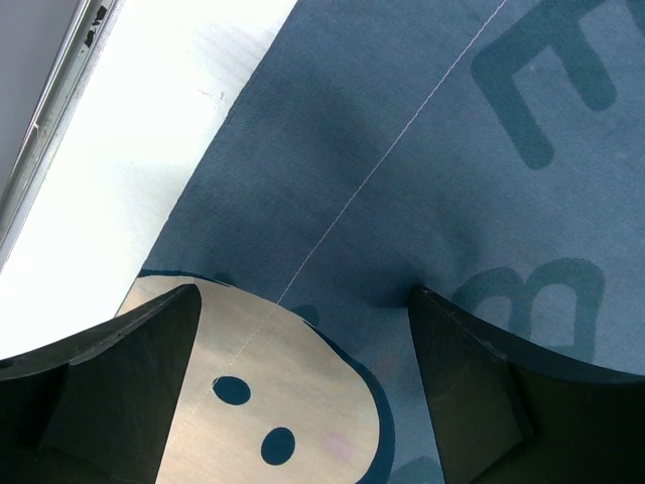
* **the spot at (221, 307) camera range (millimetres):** 158
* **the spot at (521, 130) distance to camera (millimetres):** 130
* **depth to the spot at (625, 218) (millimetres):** 135
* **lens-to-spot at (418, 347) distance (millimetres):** 138
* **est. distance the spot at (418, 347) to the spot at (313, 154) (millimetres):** 77
